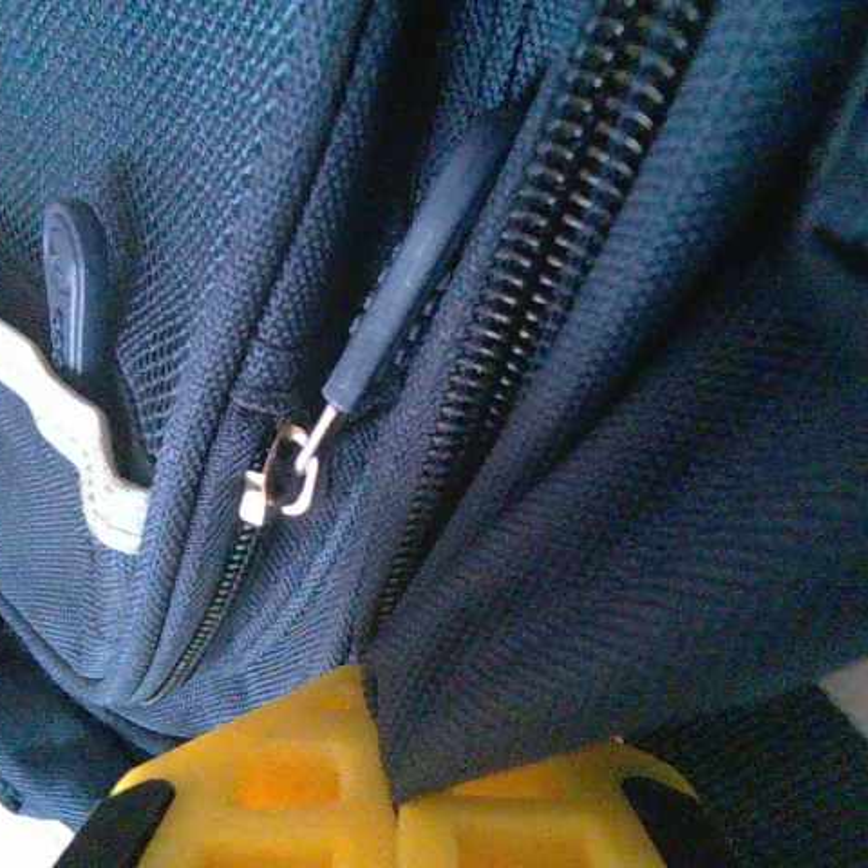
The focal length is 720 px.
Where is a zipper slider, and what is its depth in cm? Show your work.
Pixel: (283, 487)
Edge pixels: (256, 525), (504, 111)
Span in the image = sqrt((504 - 256)^2 + (525 - 111)^2) = 483 px
Actual span: about 5.7 cm
Distance from the camera = focal length * actual span / span in the image = 720 * 5.7 / 483 = 8.5 cm
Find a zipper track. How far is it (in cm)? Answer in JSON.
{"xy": [633, 55], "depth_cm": 5.8}
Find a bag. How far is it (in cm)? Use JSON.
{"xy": [624, 487], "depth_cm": 6.6}
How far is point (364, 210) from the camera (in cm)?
7.7
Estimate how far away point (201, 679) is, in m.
0.126
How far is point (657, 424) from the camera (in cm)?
6.5
